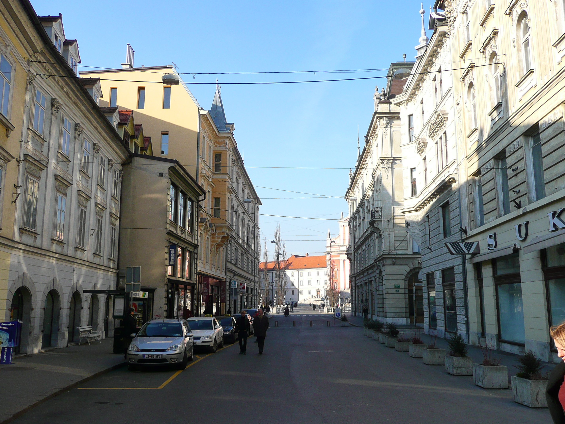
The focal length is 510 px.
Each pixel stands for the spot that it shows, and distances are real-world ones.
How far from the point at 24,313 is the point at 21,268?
2095 mm

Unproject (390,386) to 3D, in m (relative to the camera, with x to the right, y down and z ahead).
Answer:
(2.46, 3.98, 11.69)

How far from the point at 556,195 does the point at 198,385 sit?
1088 cm

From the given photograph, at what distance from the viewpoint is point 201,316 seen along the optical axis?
26748 mm

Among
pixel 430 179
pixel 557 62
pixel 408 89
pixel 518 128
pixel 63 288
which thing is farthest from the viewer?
pixel 408 89

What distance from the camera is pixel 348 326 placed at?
44.4 meters

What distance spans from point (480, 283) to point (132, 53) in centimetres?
3531

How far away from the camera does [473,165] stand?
2195 cm

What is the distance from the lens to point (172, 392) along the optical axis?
11.1 meters

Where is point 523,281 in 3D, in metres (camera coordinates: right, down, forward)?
(8.02, 2.29, 16.97)

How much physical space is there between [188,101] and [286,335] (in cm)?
2009

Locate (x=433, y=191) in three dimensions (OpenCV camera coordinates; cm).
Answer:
(794, -108, 2697)

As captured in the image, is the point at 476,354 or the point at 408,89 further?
the point at 408,89

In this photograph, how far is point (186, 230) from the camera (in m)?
36.9

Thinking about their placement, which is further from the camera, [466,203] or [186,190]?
[186,190]

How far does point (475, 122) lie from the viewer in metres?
22.0

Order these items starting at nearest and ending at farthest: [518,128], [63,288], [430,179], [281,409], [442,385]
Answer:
[281,409]
[442,385]
[518,128]
[63,288]
[430,179]

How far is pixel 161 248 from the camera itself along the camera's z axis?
31087 mm

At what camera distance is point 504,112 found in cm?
1855

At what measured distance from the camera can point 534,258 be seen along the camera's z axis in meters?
16.2

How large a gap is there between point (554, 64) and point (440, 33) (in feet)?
38.6

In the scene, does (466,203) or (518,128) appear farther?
(466,203)

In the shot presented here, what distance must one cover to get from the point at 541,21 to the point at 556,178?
481 centimetres
